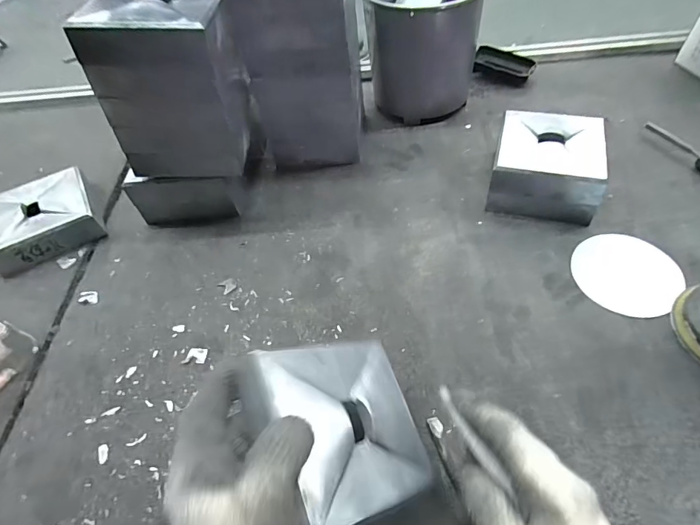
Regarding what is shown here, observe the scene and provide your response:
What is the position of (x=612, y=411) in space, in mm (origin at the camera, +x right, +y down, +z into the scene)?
(244, 138, 362)

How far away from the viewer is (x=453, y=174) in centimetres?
59.5

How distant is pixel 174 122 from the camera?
1.605 feet

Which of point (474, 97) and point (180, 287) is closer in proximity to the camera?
point (180, 287)

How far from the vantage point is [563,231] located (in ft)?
1.654

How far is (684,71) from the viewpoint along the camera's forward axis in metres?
0.710

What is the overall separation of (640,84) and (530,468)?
0.711 m

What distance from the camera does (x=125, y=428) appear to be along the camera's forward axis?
0.410m

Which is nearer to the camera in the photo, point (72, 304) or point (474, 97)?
point (72, 304)

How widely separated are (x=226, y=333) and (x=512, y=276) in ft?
1.083

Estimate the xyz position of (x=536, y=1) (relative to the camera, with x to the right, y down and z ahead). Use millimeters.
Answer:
(448, -622, 987)

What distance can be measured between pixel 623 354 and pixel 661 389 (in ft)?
0.141

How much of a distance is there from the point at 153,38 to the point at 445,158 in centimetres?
39.4

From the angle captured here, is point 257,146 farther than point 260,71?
Yes

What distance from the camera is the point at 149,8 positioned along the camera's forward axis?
43.5cm

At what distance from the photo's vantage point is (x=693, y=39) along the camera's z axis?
684 mm

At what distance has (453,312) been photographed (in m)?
0.446

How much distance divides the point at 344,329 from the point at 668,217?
0.433 m

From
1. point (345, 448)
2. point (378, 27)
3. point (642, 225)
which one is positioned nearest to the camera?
point (345, 448)

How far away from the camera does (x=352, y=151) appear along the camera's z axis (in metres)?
0.619

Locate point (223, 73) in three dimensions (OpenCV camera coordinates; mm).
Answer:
(-137, -208, 475)

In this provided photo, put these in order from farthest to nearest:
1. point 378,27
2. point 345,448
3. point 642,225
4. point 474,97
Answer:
point 474,97
point 378,27
point 642,225
point 345,448

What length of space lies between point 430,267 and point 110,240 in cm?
43.0
